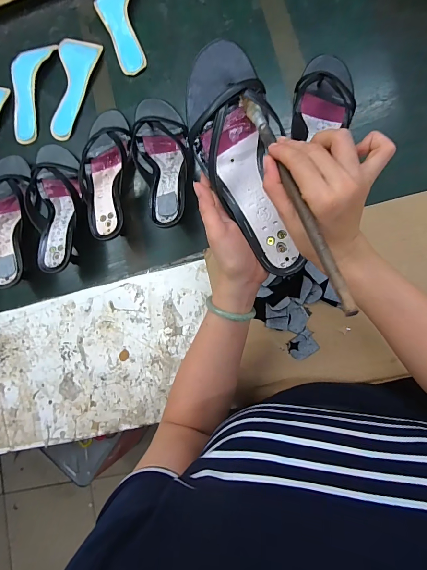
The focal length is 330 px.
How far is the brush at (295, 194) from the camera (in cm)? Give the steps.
Opposite edges: (244, 93), (354, 315)
True span parallel to the image plane ≈ 22.0 cm
Apparent span = √((354 - 244)² + (315 - 93)²) = 248 px
Distance = focal length × true span / apparent span = 330 × 22.0 / 248 = 29.3 cm
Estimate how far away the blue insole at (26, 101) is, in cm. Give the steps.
Opposite edges: (45, 46), (22, 145)
True span parallel to the image plane ≈ 19.7 cm
Apparent span = √((45 - 22)² + (145 - 46)²) = 102 px
Distance = focal length × true span / apparent span = 330 × 19.7 / 102 = 63.7 cm
